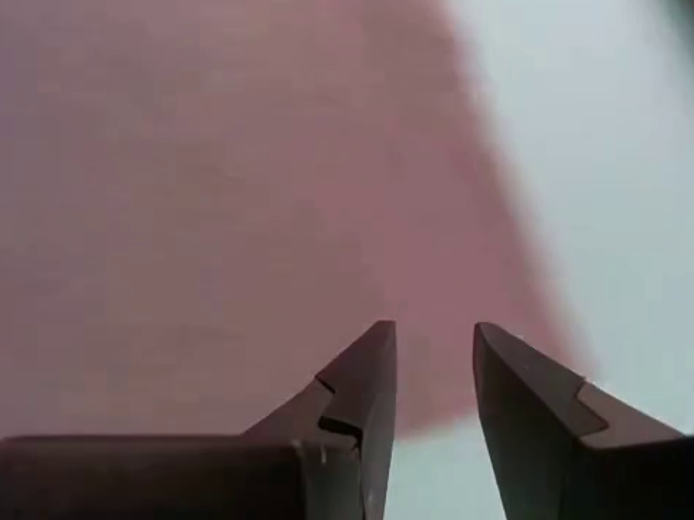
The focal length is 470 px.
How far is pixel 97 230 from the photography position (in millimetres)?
189

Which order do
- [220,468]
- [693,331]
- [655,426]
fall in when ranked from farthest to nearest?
[693,331]
[655,426]
[220,468]

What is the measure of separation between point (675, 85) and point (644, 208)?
0.11 meters

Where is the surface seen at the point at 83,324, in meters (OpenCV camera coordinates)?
(-0.097, 0.024, 0.180)

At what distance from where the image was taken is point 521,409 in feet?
0.24

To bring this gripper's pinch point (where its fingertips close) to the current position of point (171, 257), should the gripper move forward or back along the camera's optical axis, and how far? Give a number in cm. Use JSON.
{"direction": "forward", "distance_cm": 8.5}

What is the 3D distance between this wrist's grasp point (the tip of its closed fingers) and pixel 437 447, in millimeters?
105

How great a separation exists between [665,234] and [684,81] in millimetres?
129

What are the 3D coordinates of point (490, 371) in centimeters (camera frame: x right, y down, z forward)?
(2.8, 2.1, 8.7)

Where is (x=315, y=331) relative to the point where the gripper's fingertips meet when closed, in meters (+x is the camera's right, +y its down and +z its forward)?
(-0.032, 0.010, 0.086)

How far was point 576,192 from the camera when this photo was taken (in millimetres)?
253

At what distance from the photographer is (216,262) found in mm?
196

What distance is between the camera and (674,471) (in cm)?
3.9

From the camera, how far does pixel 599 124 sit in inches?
10.81

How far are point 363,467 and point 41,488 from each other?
0.120ft

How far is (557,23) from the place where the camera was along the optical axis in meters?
0.29

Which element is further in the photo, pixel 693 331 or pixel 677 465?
pixel 693 331

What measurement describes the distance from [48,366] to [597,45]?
1.152 feet

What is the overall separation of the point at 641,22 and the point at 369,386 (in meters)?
0.37

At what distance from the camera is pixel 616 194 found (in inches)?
10.23

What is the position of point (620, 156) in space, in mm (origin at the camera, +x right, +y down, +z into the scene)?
(167, -63, 270)

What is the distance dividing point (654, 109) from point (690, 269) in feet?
0.36

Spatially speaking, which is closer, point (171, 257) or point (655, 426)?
point (655, 426)

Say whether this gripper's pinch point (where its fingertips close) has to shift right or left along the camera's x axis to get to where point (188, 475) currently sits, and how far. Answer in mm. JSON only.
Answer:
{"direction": "left", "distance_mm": 32}

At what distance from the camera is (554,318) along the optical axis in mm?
224

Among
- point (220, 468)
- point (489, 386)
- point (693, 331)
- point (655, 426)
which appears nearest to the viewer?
point (220, 468)
